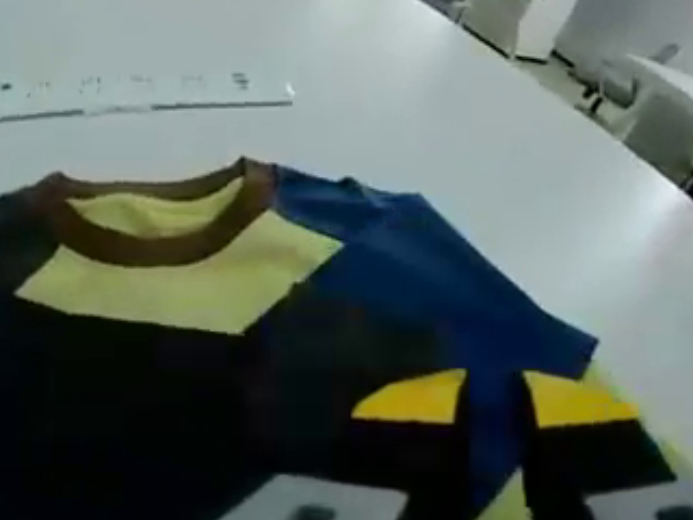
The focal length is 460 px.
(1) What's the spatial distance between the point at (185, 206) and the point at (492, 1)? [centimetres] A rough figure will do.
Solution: around 394 cm
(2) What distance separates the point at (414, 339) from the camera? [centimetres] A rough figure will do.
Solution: around 21 cm
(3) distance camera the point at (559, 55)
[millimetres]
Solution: around 4165 mm
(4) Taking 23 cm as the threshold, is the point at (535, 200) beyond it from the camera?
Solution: yes
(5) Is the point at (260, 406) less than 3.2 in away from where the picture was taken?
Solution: no
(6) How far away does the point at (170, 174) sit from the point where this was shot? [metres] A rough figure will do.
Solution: around 0.25 m
